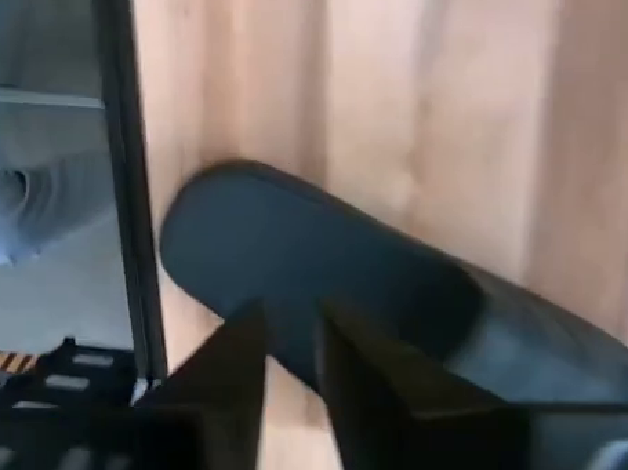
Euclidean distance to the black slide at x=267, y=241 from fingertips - 9.6cm
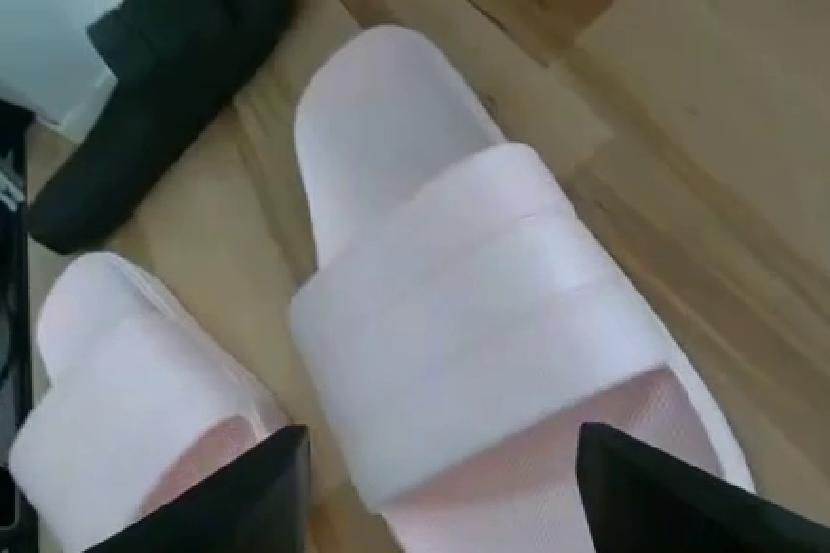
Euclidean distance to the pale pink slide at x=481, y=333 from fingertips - 5.1cm
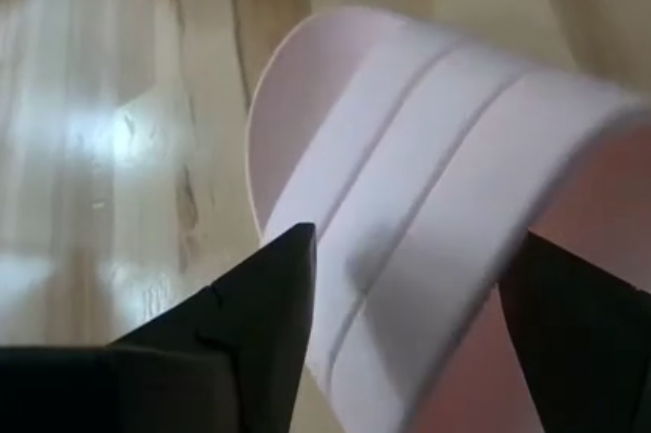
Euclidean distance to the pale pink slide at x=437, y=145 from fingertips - 2.3cm
